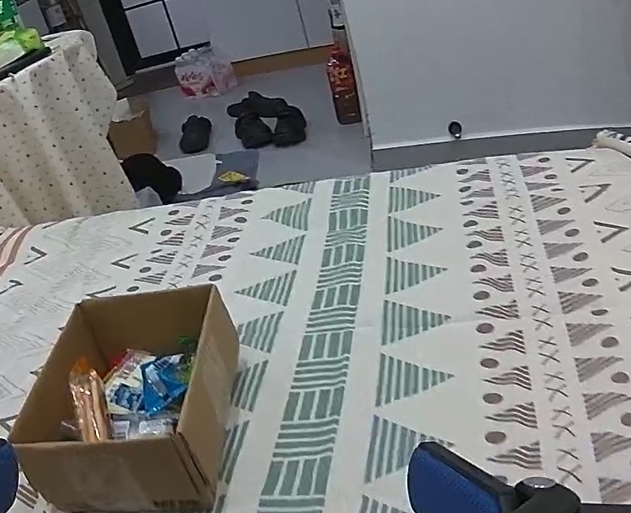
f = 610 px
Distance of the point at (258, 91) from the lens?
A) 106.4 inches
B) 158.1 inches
A) 106.4 inches
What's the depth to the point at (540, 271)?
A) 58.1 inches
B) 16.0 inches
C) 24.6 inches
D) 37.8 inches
C) 24.6 inches
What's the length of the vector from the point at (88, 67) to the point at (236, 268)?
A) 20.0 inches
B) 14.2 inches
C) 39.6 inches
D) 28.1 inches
D) 28.1 inches
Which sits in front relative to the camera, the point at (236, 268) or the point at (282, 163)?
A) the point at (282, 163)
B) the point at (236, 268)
B) the point at (236, 268)
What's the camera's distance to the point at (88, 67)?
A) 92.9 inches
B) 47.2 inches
B) 47.2 inches
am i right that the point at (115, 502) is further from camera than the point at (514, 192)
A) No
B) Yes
A) No
